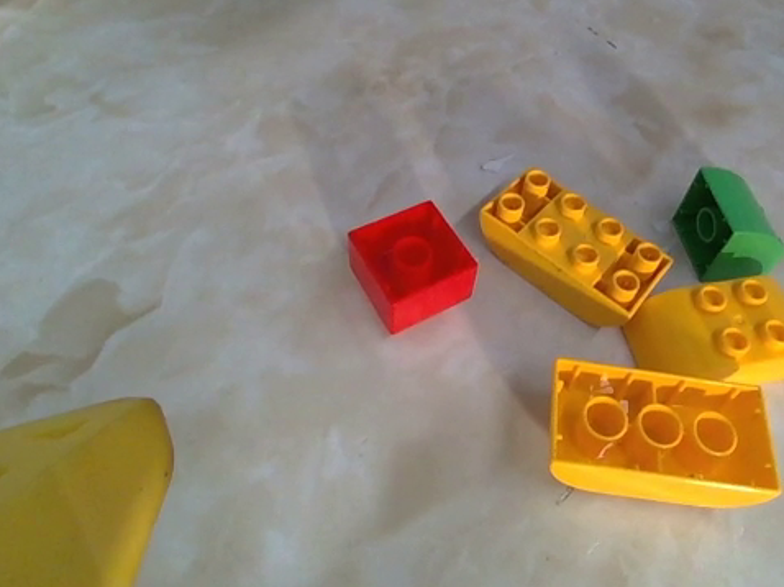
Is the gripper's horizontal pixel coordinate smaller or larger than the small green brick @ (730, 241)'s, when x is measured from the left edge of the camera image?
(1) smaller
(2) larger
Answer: 1
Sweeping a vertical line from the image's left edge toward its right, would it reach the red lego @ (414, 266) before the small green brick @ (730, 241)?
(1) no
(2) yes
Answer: 2
